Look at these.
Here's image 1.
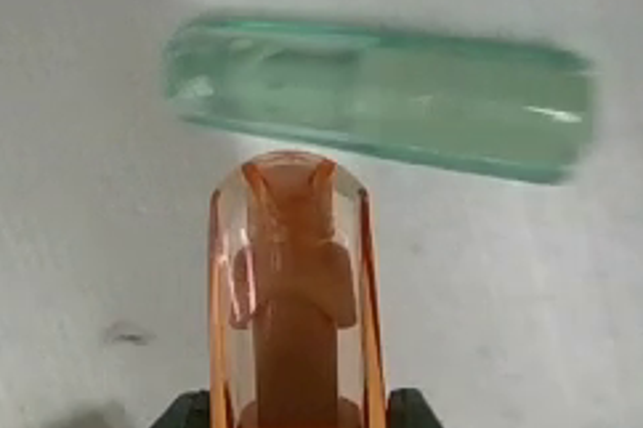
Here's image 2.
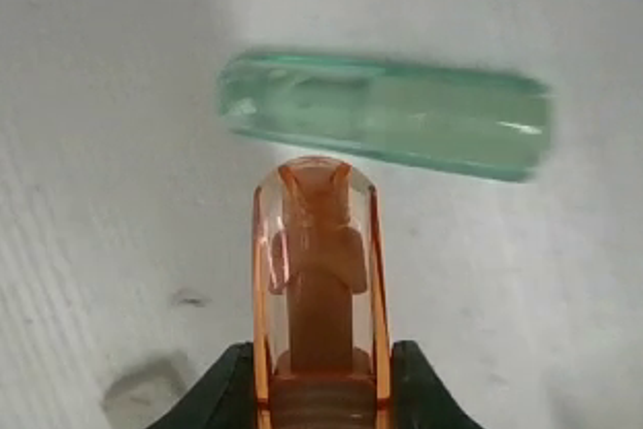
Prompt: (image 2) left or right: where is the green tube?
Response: right

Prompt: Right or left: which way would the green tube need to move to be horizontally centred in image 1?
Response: left

